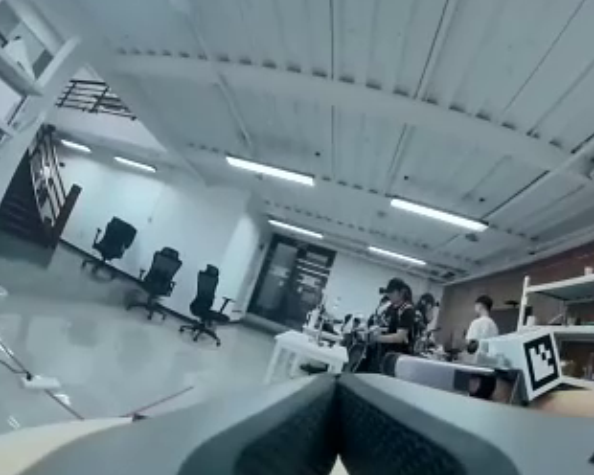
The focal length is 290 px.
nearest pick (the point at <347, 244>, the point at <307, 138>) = the point at <307, 138>
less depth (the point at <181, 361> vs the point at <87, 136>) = the point at <181, 361>
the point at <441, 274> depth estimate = 16.4 feet
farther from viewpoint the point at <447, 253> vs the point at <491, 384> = the point at <447, 253>
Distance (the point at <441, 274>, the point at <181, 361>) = 14.8 feet
